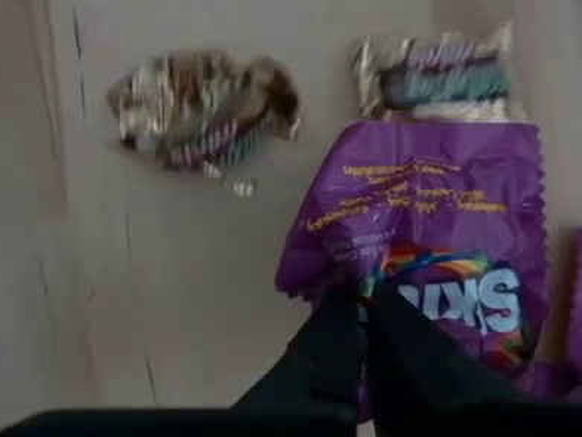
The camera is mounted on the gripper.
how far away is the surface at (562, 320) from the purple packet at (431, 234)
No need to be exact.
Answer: 3 inches
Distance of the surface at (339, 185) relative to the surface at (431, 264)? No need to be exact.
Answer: 1 inch
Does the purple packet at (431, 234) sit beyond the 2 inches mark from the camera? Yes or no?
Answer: yes
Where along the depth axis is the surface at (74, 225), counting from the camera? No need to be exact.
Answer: 5 inches
